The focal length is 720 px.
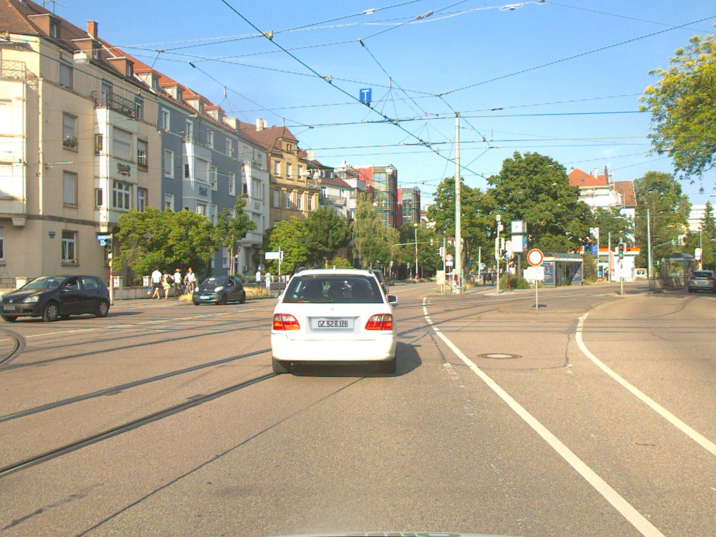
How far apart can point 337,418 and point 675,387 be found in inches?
190

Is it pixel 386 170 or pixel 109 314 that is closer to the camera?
pixel 109 314

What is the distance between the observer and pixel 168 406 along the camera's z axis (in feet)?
26.5

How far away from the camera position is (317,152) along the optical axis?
25509 millimetres

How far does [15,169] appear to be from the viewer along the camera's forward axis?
39.6 metres

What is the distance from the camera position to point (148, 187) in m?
53.1

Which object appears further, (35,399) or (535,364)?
(535,364)

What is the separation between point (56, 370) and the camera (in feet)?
36.6

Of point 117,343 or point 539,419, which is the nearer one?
point 539,419

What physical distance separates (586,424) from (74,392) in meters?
6.14

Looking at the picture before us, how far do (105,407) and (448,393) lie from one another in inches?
157

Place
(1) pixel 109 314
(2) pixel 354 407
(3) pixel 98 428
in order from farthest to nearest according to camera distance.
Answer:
(1) pixel 109 314, (2) pixel 354 407, (3) pixel 98 428

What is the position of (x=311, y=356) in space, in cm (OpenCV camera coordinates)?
(-58, 105, 910)

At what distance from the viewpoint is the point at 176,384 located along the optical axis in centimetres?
965

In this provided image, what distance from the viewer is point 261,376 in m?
10.3

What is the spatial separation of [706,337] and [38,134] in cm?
3716

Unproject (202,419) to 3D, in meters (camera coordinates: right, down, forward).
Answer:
(-1.54, 1.43, 7.20)

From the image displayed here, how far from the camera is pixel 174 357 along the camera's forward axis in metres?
12.6

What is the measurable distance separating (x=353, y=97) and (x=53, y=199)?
3049cm

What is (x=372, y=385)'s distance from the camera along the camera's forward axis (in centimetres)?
948

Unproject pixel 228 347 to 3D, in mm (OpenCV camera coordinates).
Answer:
(-2549, 1476, 14223)

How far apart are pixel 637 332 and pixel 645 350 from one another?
405 cm

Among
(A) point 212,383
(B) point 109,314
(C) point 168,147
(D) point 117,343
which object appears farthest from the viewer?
(C) point 168,147
